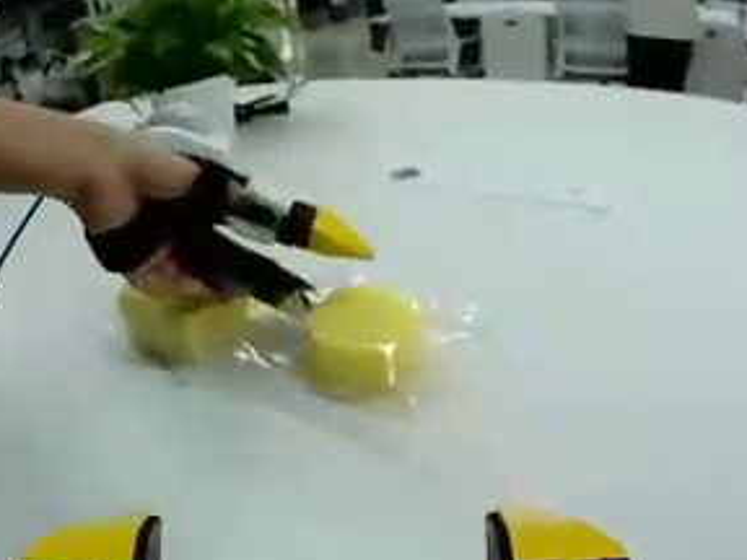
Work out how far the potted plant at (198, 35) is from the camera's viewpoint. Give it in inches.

32.1 in.

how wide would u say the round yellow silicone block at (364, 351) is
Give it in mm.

72 mm.

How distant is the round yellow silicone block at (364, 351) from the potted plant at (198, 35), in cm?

69.4 cm.

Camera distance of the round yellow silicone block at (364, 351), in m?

0.331 m.

